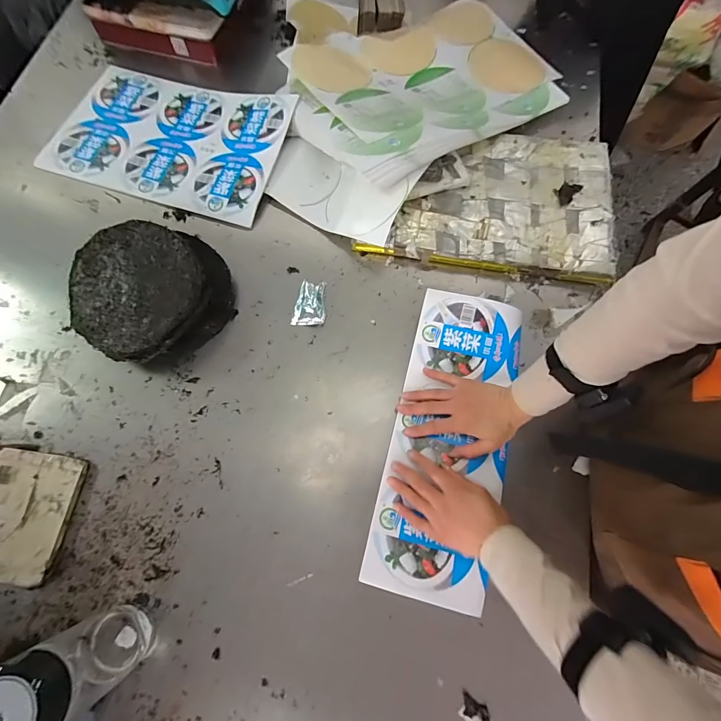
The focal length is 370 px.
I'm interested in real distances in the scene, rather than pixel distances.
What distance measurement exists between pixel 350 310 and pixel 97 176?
21.13 inches

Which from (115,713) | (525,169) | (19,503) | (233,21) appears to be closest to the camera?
(115,713)

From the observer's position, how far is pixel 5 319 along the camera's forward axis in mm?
593

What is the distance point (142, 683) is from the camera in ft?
1.477

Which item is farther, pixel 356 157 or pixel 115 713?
pixel 356 157

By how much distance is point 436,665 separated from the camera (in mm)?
463

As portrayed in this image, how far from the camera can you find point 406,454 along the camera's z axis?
525 mm

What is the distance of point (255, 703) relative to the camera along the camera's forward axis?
443mm

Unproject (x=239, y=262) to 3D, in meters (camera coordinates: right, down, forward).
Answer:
(-0.207, -0.168, 0.632)

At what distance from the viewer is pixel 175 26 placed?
29.14 inches

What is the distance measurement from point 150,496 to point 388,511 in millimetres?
333

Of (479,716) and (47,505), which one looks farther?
(47,505)

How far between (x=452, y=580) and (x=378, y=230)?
51.1 cm

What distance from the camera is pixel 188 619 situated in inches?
18.61

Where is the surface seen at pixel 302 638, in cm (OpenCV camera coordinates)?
(-7.4, 35.2, 46.7)

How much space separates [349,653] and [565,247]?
687 millimetres

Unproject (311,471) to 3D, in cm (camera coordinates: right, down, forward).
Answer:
(-7.1, 16.2, 53.7)

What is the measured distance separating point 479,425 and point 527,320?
0.731 feet

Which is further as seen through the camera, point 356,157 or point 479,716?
point 356,157

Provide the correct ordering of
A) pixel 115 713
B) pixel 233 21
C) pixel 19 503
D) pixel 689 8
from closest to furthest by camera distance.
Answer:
pixel 115 713 < pixel 19 503 < pixel 233 21 < pixel 689 8

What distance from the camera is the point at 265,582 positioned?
1.586 ft

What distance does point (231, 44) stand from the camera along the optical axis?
78.8 cm

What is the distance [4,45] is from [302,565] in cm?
210.9
